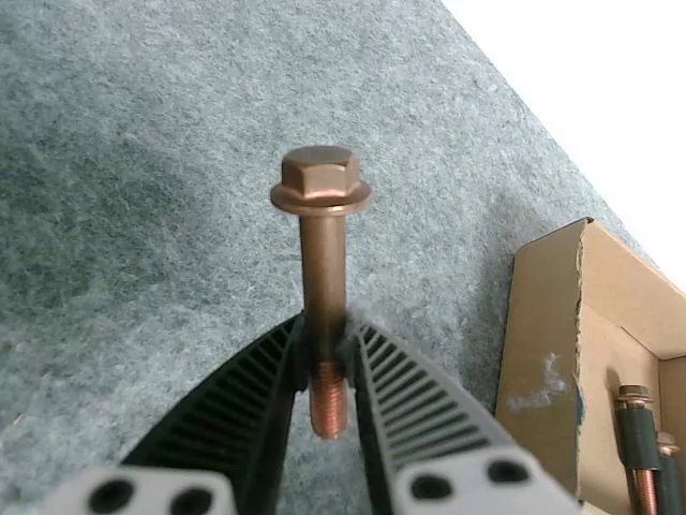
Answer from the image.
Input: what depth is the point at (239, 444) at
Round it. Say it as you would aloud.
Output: nine centimetres
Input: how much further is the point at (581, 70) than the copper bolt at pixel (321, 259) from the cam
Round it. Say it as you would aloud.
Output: twenty-four centimetres
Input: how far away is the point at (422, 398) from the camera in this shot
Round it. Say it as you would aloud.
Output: nine centimetres
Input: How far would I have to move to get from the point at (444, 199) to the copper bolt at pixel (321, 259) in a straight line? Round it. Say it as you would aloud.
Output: nineteen centimetres
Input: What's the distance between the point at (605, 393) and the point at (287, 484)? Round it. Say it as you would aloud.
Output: twenty-two centimetres
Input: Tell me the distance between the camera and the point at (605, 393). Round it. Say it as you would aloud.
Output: thirty centimetres
